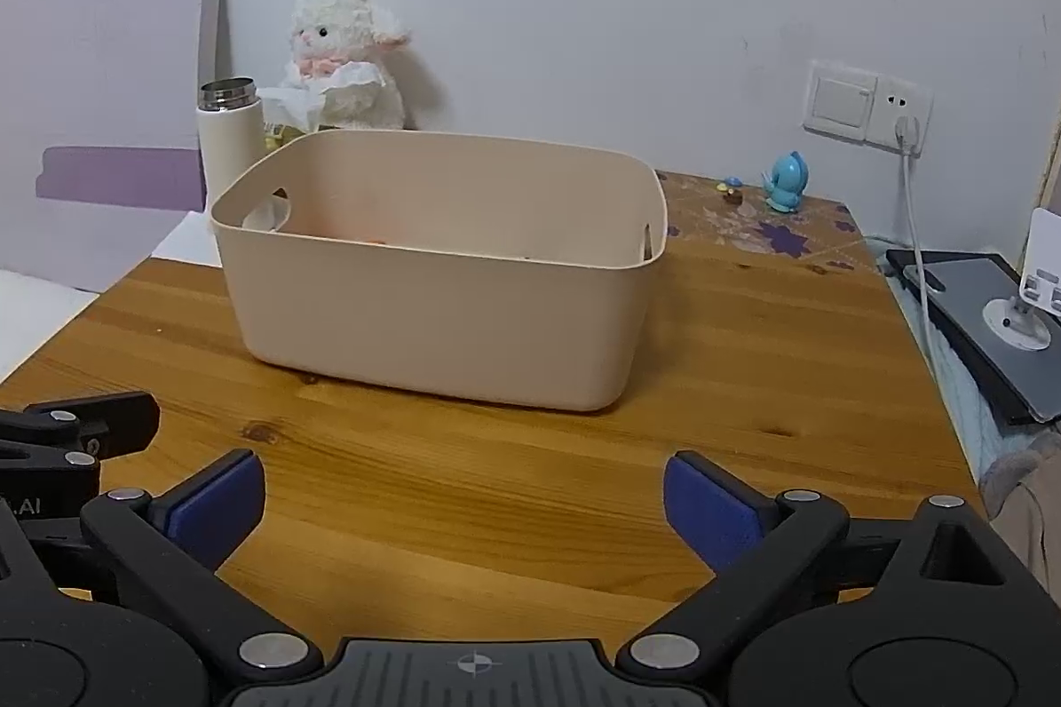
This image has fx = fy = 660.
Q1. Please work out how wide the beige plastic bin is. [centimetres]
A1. 26.7cm

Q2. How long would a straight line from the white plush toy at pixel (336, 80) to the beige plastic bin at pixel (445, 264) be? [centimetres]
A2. 45.7cm

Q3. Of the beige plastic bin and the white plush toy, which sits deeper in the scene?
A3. the white plush toy

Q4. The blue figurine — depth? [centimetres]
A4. 71.7cm

